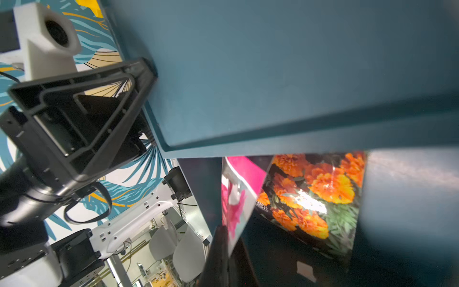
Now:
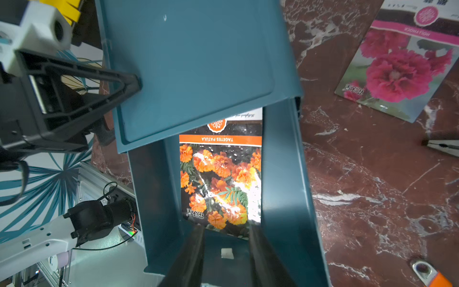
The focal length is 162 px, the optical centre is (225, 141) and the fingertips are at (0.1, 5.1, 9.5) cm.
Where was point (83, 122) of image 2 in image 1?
[112, 145]
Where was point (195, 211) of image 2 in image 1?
[257, 201]
